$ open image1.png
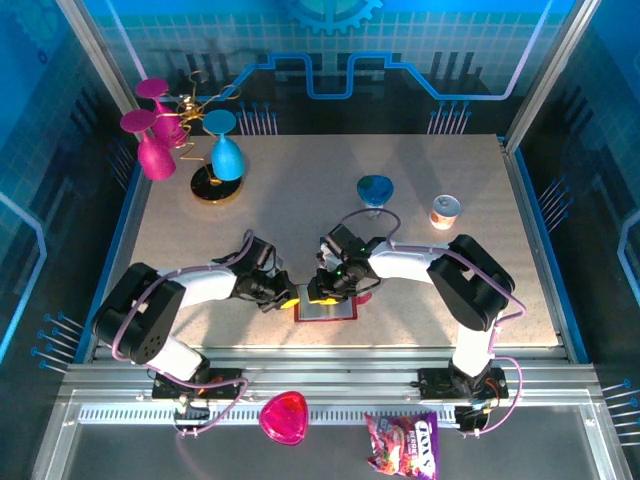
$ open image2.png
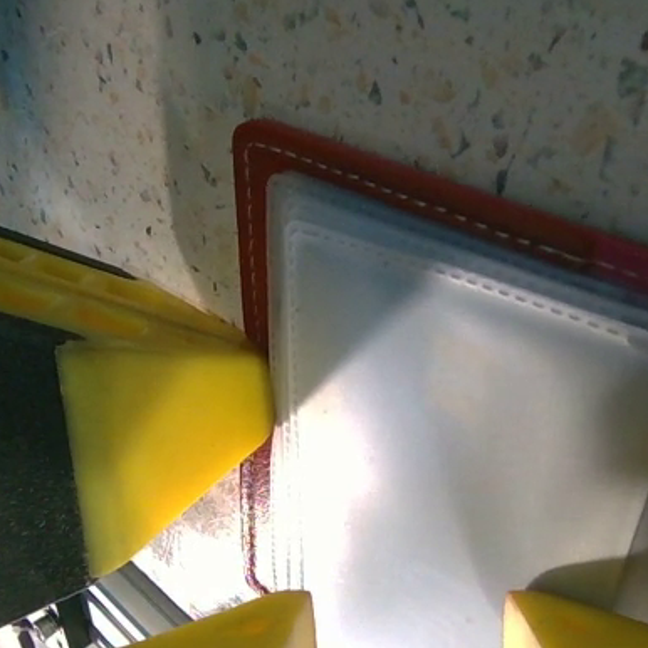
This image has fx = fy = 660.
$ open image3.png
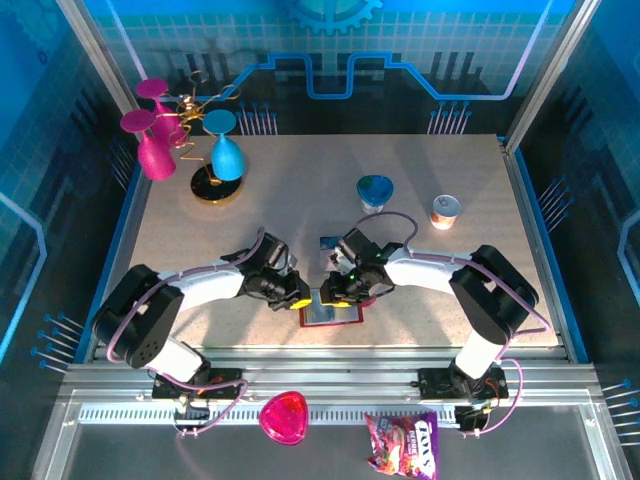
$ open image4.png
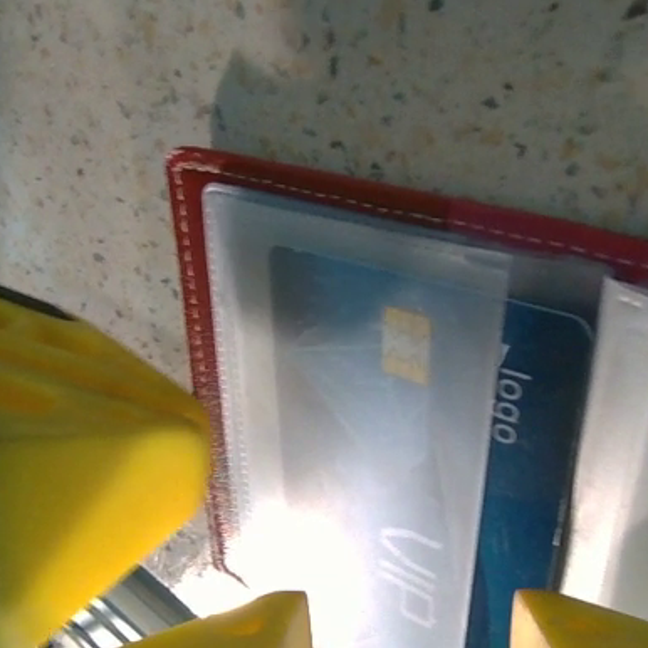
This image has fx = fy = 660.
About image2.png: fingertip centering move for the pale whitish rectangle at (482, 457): 0.4 inches right and 1.0 inches up
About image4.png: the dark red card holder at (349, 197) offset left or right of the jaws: 0.4 inches left
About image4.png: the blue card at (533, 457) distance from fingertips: 1.2 inches
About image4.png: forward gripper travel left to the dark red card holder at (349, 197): 1.3 inches
